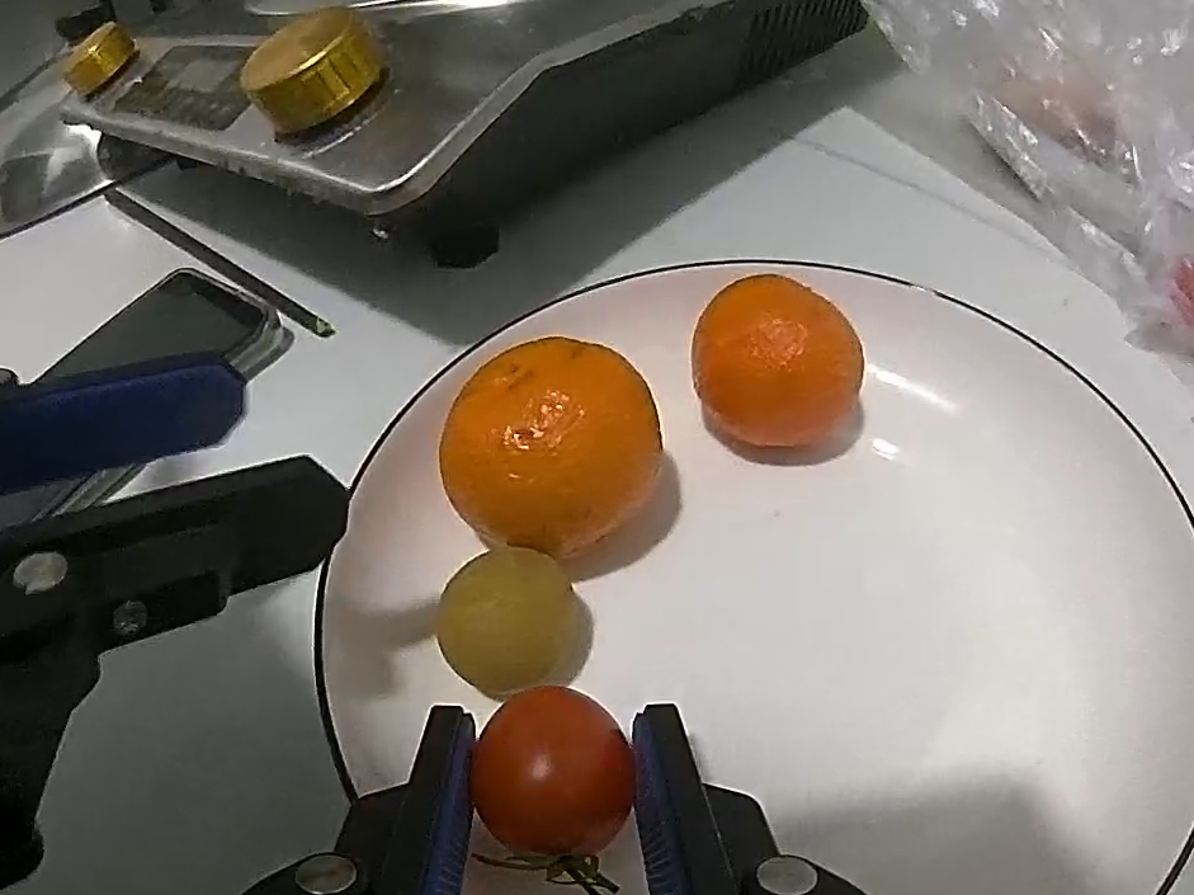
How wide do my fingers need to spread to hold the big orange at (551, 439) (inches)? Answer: 1.6 in
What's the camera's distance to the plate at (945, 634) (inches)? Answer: 5.6 in
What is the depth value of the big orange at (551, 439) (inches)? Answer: 5.5 in
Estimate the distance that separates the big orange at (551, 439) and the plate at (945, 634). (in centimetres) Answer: 8.8 cm
